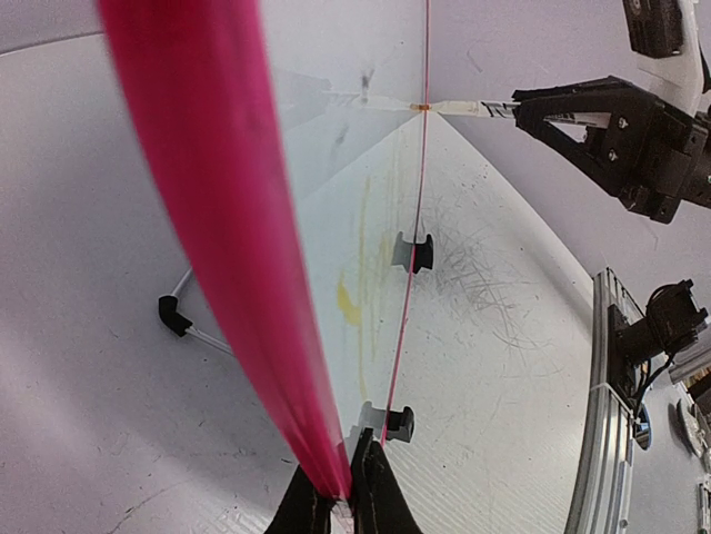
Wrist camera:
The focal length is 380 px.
The z-distance from the camera to the point at <636, 177> is 17.2 centimeters.
Measured from the camera, the closer of the point at <212, 384> and the point at <660, 417> is the point at <212, 384>.
Measured from the camera, the point at <568, 80> is 50.5 centimeters away.
The point at <186, 474> sits 16.2 centimeters from the camera.
